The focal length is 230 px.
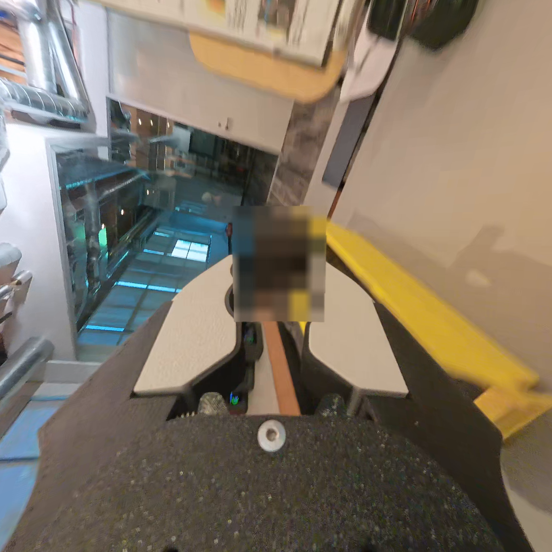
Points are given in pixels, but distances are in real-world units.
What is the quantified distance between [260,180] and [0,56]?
338.9cm

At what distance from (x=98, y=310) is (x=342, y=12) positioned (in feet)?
19.426

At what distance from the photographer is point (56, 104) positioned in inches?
89.57

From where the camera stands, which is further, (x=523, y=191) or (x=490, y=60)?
(x=490, y=60)

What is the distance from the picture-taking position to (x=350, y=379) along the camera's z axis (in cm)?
6.4

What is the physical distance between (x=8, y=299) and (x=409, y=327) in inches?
167.74

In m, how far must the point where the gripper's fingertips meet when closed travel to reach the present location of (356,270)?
0.087

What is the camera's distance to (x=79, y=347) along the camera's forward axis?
3591 mm

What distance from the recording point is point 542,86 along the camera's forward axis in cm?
17.9

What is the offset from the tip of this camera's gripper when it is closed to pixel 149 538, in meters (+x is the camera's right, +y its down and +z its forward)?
(-0.019, 0.051, -0.107)

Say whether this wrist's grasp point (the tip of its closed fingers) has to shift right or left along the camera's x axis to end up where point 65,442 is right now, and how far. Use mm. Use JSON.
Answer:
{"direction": "left", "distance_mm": 45}

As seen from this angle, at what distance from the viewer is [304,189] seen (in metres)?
2.514

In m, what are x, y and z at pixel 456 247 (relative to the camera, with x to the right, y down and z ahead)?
(0.173, -0.027, 0.222)

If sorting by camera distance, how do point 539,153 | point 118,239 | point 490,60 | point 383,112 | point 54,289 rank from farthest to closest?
point 118,239 → point 54,289 → point 383,112 → point 490,60 → point 539,153

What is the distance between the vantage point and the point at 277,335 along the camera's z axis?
1.478 feet

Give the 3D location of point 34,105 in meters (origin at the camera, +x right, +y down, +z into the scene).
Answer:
(-2.183, -1.540, 2.097)

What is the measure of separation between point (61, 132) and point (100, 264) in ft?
8.199

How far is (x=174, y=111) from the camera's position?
3263 mm

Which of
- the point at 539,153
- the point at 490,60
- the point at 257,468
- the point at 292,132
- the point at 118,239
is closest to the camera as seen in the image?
the point at 257,468

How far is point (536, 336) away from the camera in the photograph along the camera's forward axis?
0.161 meters

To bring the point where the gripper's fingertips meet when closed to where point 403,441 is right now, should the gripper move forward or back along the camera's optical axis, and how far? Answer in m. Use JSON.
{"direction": "back", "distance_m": 0.095}

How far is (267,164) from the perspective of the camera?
4.298m

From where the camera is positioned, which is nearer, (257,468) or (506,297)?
(257,468)

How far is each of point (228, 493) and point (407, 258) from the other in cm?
29.1

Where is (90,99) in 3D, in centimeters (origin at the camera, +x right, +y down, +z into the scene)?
(-238.7, -226.5, 297.9)

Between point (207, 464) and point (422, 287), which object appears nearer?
point (207, 464)

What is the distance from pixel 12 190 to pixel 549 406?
356.1 centimetres
